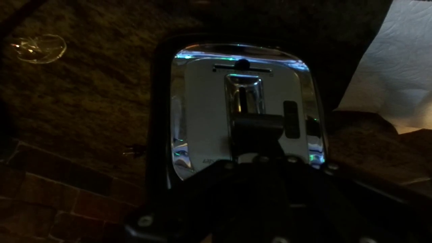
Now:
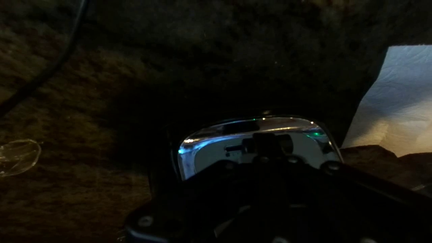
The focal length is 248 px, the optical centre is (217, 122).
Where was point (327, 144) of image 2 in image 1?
[308, 82]
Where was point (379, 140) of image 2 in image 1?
[378, 107]
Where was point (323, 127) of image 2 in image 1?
[308, 65]
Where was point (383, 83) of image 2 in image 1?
[384, 39]
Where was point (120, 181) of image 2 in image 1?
[130, 97]
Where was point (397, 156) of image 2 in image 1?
[398, 132]
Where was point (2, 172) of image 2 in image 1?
[35, 60]
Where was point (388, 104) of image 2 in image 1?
[388, 65]
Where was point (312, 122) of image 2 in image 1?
[298, 58]
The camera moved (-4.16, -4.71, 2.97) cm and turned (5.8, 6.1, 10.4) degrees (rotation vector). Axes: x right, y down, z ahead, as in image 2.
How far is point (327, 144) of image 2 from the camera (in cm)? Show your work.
Match in image 1: (308, 82)
Lens distortion: small
Corrected for the turn = (308, 82) rotated by (-5.8, -6.1, -10.4) degrees = (272, 95)
Parallax in x = 272 − 327 = -55 px
Pixels from centre = 272 − 217 = 55 px
Depth = (focal length × move right − pixels from centre × move ahead) ÷ parallax = (248 × (-4.16) − 55 × 2.97) ÷ (-55) = (-1031.68 − 163.35) ÷ (-55) = -1195.03 ÷ (-55) = 21.7 cm
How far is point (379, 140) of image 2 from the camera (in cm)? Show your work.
Match in image 1: (378, 107)
Lens distortion: small
Corrected for the turn = (378, 107) rotated by (-5.8, -6.1, -10.4) degrees = (339, 107)
Parallax in x = 339 − 379 = -40 px
Pixels from centre = 339 − 217 = 122 px
Depth = (focal length × move right − pixels from centre × move ahead) ÷ parallax = (248 × (-4.16) − 122 × 2.97) ÷ (-40) = (-1031.68 − 362.34) ÷ (-40) = -1394.02 ÷ (-40) = 34.9 cm
